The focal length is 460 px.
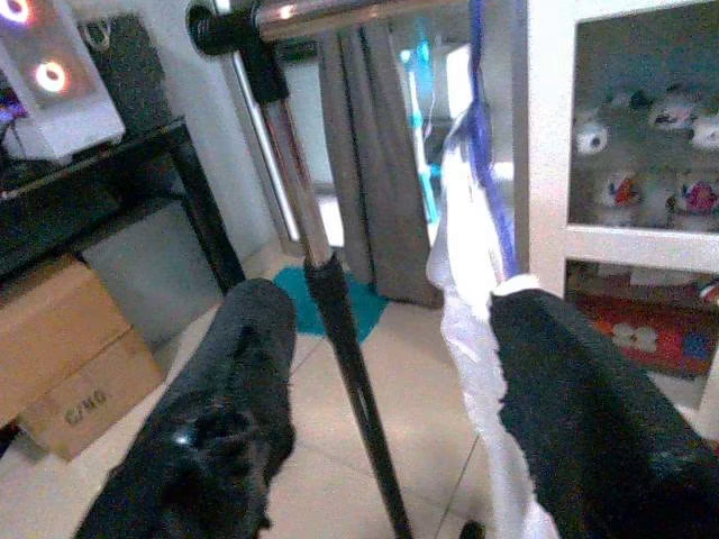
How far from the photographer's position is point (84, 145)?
41.85 inches

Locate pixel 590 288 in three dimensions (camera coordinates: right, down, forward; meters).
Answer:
(0.435, 0.048, 0.843)

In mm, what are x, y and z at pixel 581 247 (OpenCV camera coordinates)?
(371, -25, 749)

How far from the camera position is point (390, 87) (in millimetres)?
994

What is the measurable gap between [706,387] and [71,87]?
4.686 feet

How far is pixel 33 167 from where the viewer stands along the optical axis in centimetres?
105.2

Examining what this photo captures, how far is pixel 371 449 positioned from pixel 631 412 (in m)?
0.430

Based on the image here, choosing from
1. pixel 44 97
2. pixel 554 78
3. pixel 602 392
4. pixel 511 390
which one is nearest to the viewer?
pixel 602 392

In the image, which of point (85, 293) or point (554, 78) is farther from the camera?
point (85, 293)

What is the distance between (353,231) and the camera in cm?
127.4

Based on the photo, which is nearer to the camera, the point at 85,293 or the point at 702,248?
the point at 702,248

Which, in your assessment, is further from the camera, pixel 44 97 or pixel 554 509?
pixel 44 97

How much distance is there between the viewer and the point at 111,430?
1.186m

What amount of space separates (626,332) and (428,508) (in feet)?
1.795

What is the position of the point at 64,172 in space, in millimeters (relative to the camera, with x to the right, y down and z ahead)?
(-691, -212, 1057)

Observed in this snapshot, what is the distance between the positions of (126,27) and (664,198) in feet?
4.123

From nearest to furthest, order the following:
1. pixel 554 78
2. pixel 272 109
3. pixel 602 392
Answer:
pixel 602 392 < pixel 272 109 < pixel 554 78

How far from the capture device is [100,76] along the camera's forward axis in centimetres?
108.9

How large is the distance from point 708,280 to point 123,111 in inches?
51.66

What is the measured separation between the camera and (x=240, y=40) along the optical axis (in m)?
0.254

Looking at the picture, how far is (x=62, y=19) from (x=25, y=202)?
41.6 cm

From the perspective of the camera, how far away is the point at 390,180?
1.110 metres

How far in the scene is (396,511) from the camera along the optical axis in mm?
509
